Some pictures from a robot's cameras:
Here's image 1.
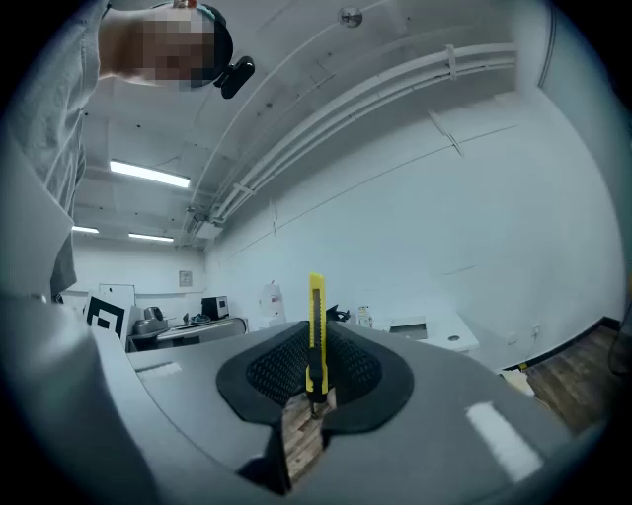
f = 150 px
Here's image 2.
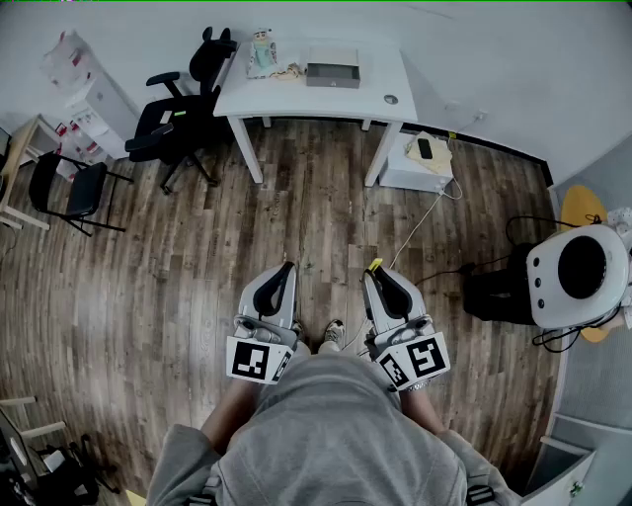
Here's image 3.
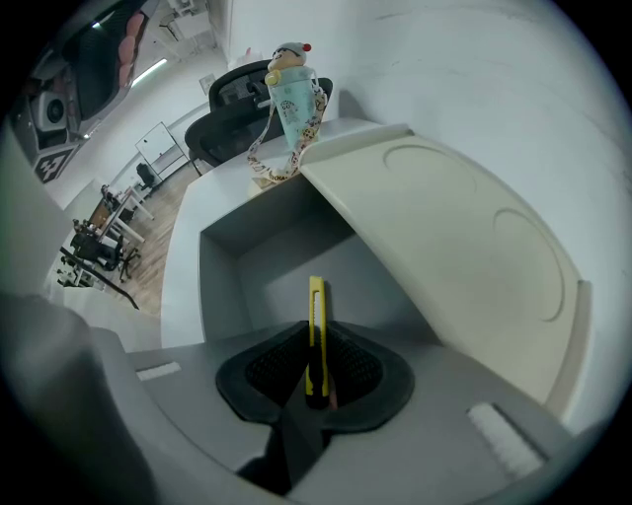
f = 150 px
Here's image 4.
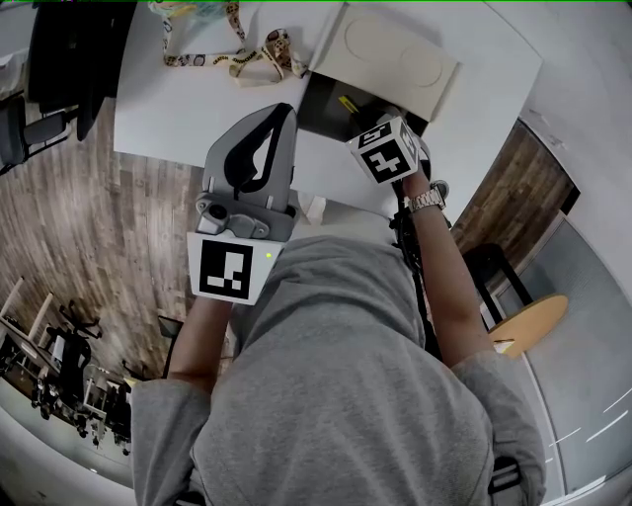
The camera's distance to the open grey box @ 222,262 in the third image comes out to 0.13m.
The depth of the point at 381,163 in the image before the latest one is 0.10m.
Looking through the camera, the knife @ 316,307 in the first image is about 0.11m away.
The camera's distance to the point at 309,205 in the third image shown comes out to 0.15m.
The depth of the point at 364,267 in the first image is 1.37m.
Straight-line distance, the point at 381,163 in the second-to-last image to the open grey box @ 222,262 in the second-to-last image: 0.16m.
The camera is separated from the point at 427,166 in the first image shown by 1.07m.
